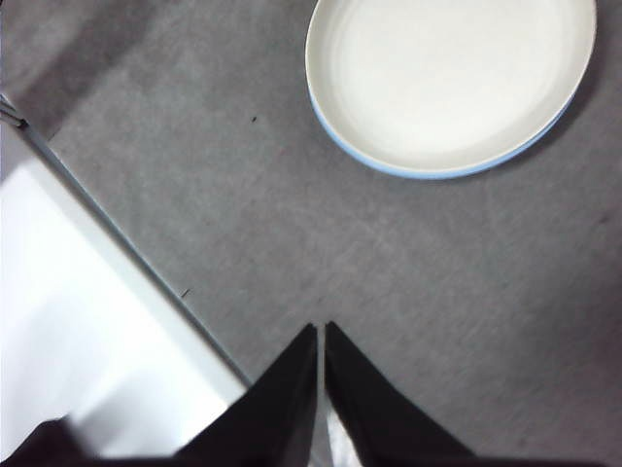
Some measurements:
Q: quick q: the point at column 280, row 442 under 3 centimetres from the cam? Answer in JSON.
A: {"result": false}
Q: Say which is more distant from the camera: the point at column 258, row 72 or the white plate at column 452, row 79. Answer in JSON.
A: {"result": "point at column 258, row 72"}
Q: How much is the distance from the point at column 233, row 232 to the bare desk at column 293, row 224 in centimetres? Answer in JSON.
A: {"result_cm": 5.1}
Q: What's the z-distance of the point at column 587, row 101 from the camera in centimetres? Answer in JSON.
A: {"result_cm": 31.5}
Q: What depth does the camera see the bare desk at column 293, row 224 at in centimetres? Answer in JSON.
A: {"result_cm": 35.0}
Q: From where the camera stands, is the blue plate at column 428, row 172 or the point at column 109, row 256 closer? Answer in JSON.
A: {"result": "blue plate at column 428, row 172"}
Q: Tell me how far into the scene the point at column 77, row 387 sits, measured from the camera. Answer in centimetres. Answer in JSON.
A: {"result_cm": 36.1}
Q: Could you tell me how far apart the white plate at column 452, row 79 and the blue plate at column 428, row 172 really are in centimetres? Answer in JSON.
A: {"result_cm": 8.4}
